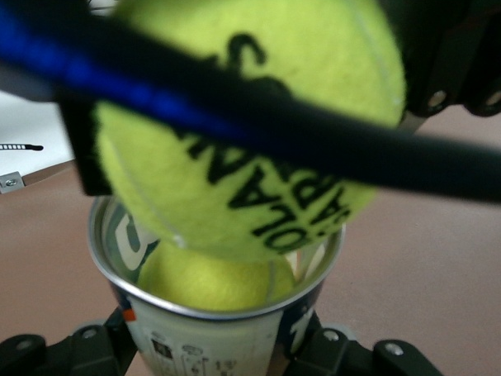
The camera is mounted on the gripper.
Query: how far left-right is the held ball at (229, 183) relative to the hand
Result: right 0.8 centimeters
Query: In image space from the wrist cam, does the gripper go up or down toward the held ball at (229, 183)?
a. up
b. down
Result: a.
Query: What's the horizontal offset of the can at (220, 342) from the tool tip in this view?
Result: right 0.5 centimeters
